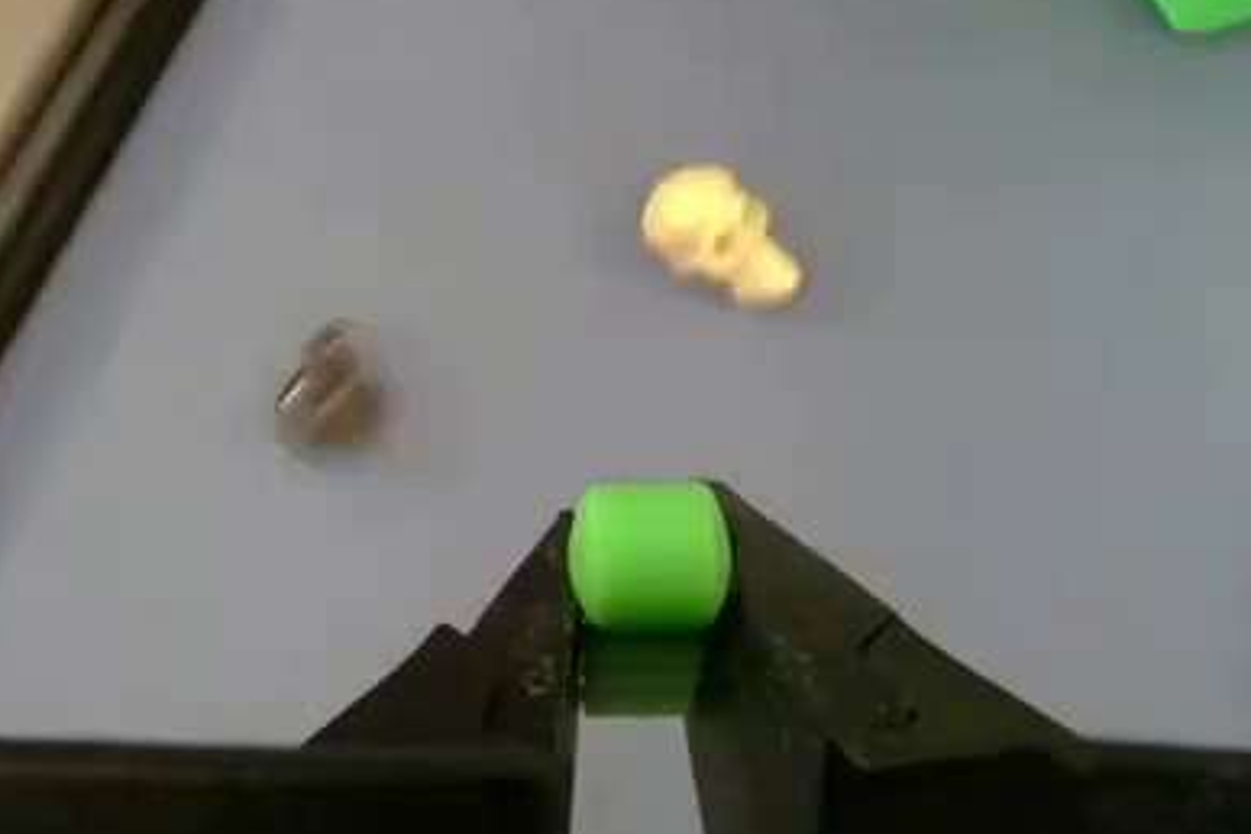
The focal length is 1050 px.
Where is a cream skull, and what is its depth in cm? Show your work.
Location: (716, 231)
Edge pixels: (661, 179), (786, 305)
Apparent size = √((786 − 661)² + (305 − 179)²) = 177 px
True size ≈ 3.6 cm
Depth = focal length × true size / apparent size = 1050 × 3.6 / 177 = 21.4 cm
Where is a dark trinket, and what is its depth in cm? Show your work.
Location: (324, 386)
Edge pixels: (329, 324), (329, 447)
Apparent size = 447 − 324 = 123 px
True size ≈ 2.6 cm
Depth = focal length × true size / apparent size = 1050 × 2.6 / 123 = 22.2 cm
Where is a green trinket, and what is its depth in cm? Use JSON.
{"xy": [651, 547], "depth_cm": 8.5}
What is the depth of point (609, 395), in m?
0.215
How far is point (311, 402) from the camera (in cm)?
21.5
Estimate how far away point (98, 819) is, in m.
0.035
